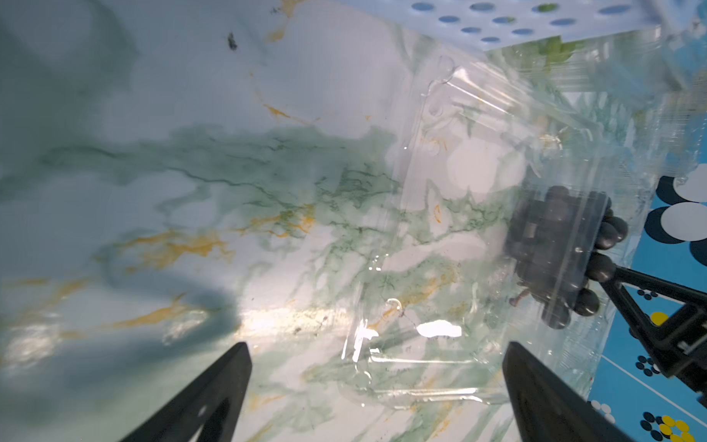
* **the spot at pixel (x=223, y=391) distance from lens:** 8.7 cm
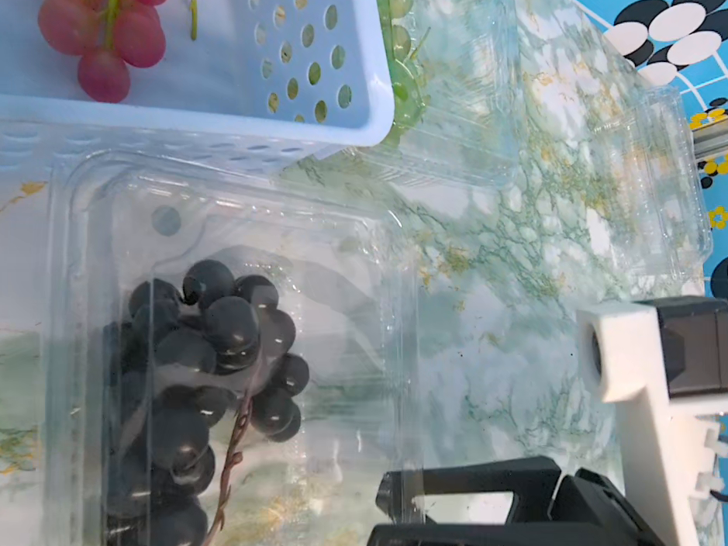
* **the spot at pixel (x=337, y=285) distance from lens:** 28.4 cm
